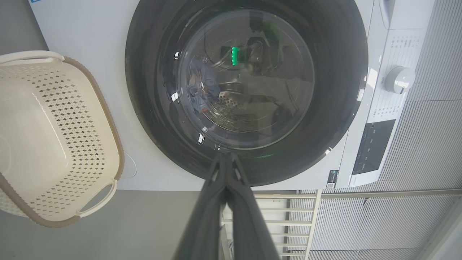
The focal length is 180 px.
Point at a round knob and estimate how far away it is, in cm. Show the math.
Location: (400, 79)
Endpoints: (386, 77), (413, 83)
Size in pixels = √((413 − 386)² + (83 − 77)²) = 28 px
Physical size ≈ 5.4 cm
Depth = focal length × physical size / size in pixels = 180 × 5.4 / 28 = 34.7 cm
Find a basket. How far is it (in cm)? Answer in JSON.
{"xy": [61, 154], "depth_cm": 41.3}
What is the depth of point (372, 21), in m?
0.323
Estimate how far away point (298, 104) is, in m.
0.372
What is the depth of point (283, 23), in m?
0.315
